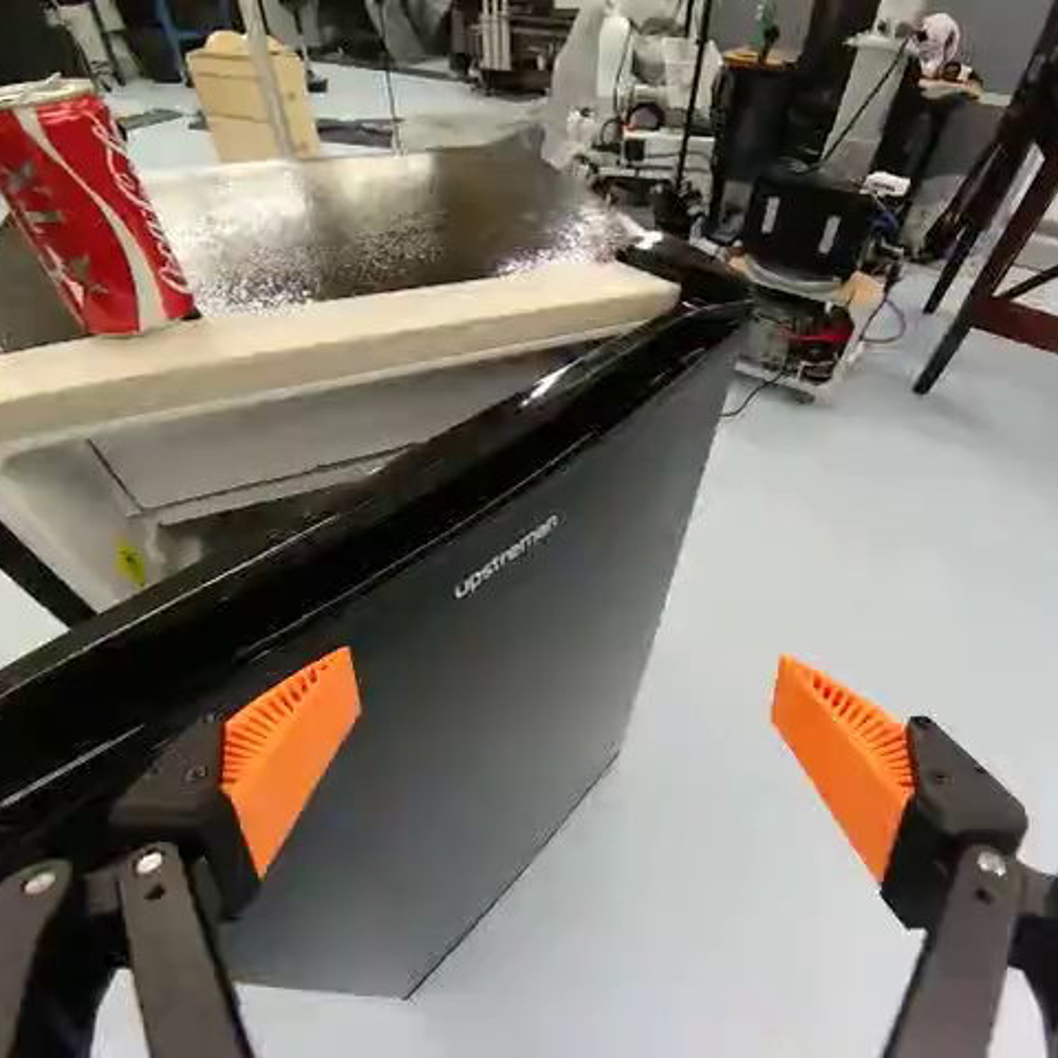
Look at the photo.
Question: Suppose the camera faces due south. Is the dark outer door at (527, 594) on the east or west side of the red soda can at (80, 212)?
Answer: west

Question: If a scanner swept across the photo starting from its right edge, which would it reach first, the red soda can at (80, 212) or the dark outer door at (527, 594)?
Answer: the dark outer door

